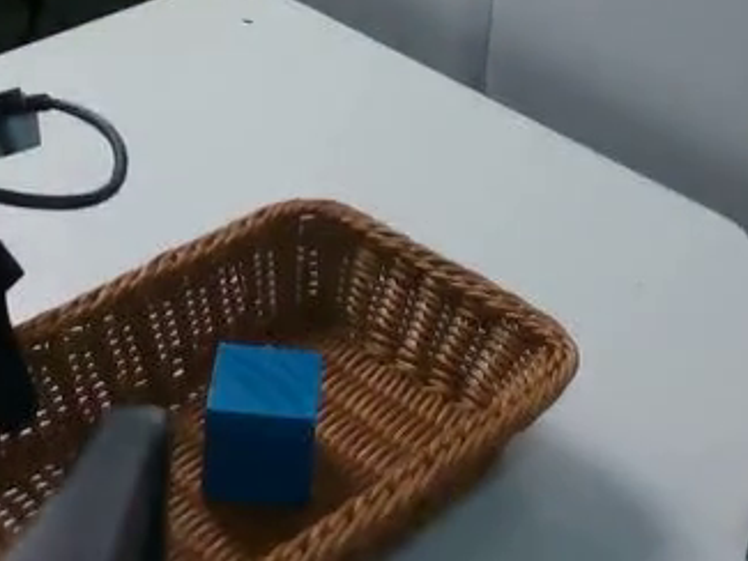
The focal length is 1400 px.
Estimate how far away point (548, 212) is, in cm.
88.7
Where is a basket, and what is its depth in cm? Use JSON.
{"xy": [443, 366], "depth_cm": 72.4}
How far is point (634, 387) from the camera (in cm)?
74.7
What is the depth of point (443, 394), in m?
0.724
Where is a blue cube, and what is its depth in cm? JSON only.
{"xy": [263, 401], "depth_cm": 64.2}
